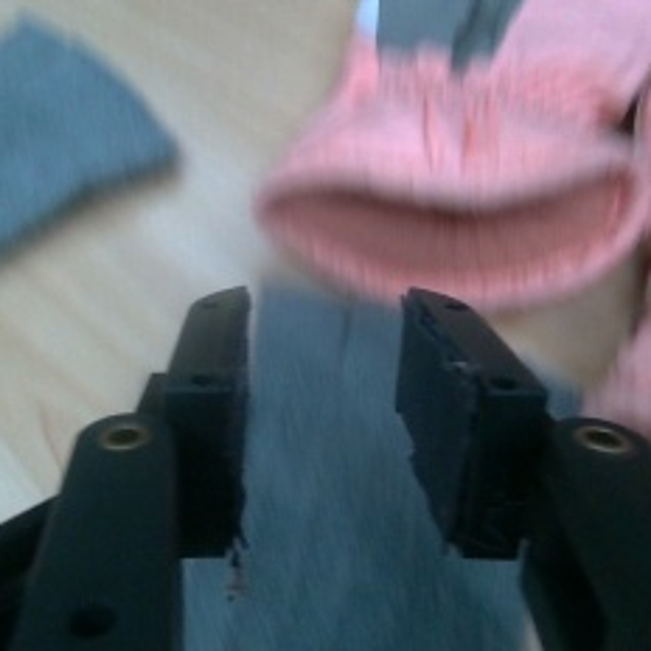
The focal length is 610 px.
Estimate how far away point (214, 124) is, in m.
0.216
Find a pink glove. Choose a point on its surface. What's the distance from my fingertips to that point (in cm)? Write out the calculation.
Where the fingertips would meet: at (313, 349), depth ≈ 11.2 cm
Pink glove: at (453, 186), depth ≈ 15.0 cm
Forward = object depth − fingertip depth = 15.0 − 11.2 = 3.8 cm
Right of the fingertips ≈ 3.7 cm
Down from the fingertips ≈ -3.8 cm
Total distance = √(forward² + right² + down²) = √(3.8² + 3.7² + (-3.8)²) = 6.5 cm
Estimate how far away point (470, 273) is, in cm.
16.7
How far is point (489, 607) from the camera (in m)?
0.136
